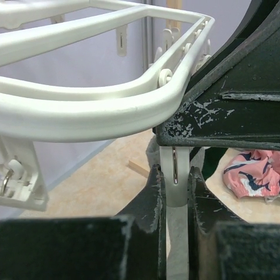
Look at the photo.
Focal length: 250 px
1. Now determine: the white clip at x=177, y=176 or the spot at pixel x=65, y=213, which is farther from the camera? Reply in plain English.
Between the white clip at x=177, y=176 and the spot at pixel x=65, y=213, the more distant from the lens is the spot at pixel x=65, y=213.
2. Okay, how far behind the spot at pixel x=37, y=131 does the spot at pixel x=141, y=174 sit? Reply in plain English.
From the viewpoint, the spot at pixel x=141, y=174 is farther than the spot at pixel x=37, y=131 by approximately 62.5cm.
3. depth of the spot at pixel x=152, y=26
Reply in plain English.
The spot at pixel x=152, y=26 sits 79.9cm from the camera.
4. Would the spot at pixel x=227, y=130 be farther from the viewpoint than the spot at pixel x=210, y=180?
No.
5. Compute the depth of the spot at pixel x=253, y=50 in camera coordinates. Reply in plain English.
The distance from the camera to the spot at pixel x=253, y=50 comes out to 10.3cm.
6. Distance of the white clip at x=177, y=176 relative to the spot at pixel x=65, y=213? Reply in plain English.
The vector from the spot at pixel x=65, y=213 to the white clip at x=177, y=176 has a length of 55.7cm.
